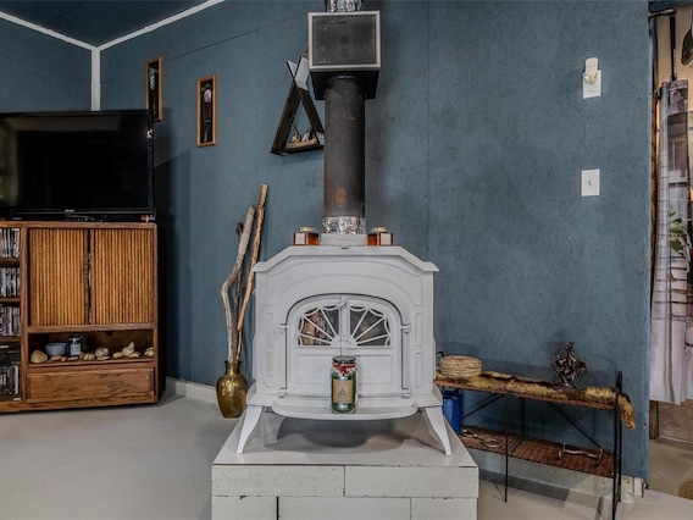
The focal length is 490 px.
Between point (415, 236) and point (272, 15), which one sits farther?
point (272, 15)

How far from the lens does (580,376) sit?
220 centimetres

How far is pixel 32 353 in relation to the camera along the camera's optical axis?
10.0ft

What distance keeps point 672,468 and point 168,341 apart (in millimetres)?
3206

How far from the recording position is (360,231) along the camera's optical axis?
2.14 metres

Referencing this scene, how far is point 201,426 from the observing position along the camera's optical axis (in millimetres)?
2823

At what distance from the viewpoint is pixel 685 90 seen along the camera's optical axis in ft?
7.81

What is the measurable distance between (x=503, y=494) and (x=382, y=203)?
153 centimetres

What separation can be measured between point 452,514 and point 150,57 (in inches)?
143

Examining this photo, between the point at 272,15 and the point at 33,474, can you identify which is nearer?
the point at 33,474

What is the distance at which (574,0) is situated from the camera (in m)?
2.25

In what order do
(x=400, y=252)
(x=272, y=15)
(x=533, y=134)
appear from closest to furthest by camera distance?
(x=400, y=252) < (x=533, y=134) < (x=272, y=15)

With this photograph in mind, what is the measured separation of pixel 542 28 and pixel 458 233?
1.04m

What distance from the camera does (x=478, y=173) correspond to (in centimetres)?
246

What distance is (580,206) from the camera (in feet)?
7.36

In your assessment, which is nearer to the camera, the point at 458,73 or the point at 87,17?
the point at 458,73

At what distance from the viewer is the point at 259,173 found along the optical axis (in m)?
3.18

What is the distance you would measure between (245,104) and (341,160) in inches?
54.3

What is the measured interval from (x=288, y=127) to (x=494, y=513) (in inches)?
89.9

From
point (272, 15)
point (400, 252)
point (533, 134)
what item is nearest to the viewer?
point (400, 252)

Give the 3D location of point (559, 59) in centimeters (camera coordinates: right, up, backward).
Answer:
(99, 93, -228)

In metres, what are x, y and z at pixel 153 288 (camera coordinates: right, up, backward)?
(-1.29, -0.19, -3.21)

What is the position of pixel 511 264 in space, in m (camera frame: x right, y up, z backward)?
(0.81, -0.02, -2.40)
